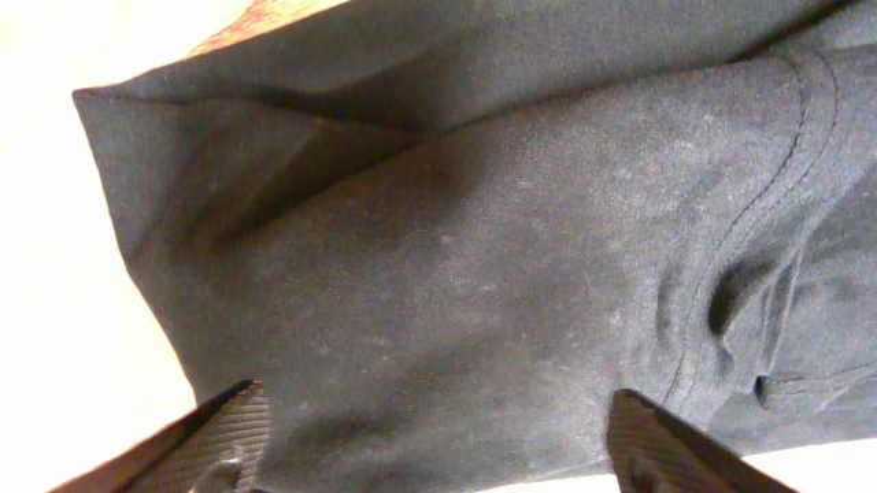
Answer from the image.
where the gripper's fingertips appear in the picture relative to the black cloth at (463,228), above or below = below
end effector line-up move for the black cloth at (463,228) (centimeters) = right 0.7 / up 2.2
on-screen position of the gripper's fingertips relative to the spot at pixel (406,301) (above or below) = below
